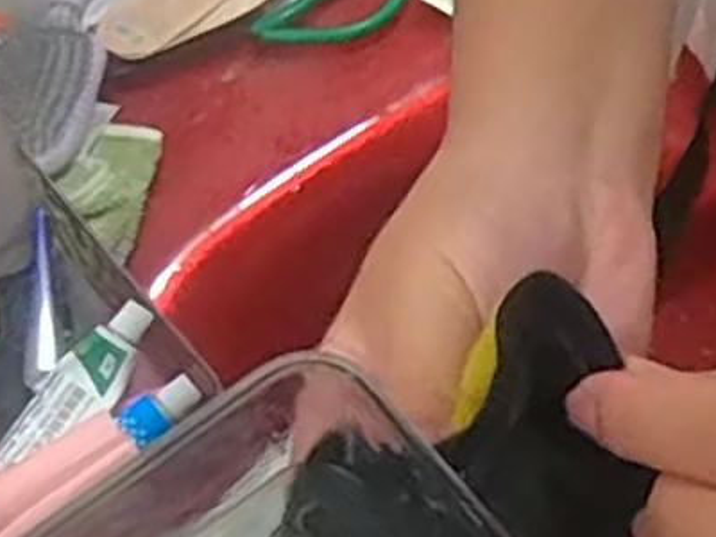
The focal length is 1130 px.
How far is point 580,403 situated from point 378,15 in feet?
1.626

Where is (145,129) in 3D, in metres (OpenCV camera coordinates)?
(-0.119, -0.079, 0.637)

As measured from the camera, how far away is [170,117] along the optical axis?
2.121 feet

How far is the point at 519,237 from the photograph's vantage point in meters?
0.271

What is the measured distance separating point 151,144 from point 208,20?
3.49 inches

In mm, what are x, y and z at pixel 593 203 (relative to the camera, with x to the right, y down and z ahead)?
(59, -17, 284)

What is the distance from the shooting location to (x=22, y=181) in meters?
0.399

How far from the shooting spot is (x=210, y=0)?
674 mm

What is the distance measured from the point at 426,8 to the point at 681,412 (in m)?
0.517

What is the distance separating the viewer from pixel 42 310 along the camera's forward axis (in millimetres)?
395

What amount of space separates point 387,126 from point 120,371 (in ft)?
1.140

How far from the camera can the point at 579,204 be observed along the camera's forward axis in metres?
0.282

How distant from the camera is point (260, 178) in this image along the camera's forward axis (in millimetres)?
656

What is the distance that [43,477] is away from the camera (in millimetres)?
341

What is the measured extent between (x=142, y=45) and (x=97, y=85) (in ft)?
0.129

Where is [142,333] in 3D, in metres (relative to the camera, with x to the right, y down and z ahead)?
(-0.070, 0.021, 0.370)

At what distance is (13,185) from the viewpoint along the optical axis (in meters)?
0.395

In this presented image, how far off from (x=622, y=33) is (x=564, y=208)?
6.5 cm
